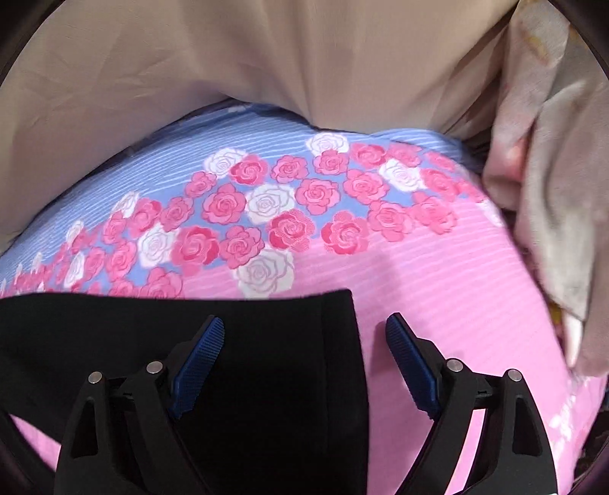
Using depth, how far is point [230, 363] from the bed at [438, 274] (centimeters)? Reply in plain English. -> The straight-line distance between point [230, 363] and the bed at [438, 274] is 13.2 centimeters.
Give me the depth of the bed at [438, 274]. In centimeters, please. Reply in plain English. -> The z-distance from the camera to the bed at [438, 274] is 13.3 centimeters.
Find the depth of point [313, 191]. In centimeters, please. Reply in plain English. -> The range from the camera to point [313, 191] is 16.7 centimeters.
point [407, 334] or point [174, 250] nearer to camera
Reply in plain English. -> In the depth comparison of point [407, 334] and point [174, 250], the closer one is point [407, 334].
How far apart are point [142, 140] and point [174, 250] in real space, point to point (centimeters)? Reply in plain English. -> The direct distance between point [142, 140] and point [174, 250] works out to 15.8 centimeters.
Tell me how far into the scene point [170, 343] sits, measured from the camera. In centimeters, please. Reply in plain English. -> Point [170, 343] appears at a camera distance of 11.1 centimeters.
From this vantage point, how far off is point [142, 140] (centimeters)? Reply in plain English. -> Point [142, 140] appears at a camera distance of 18.9 centimeters.
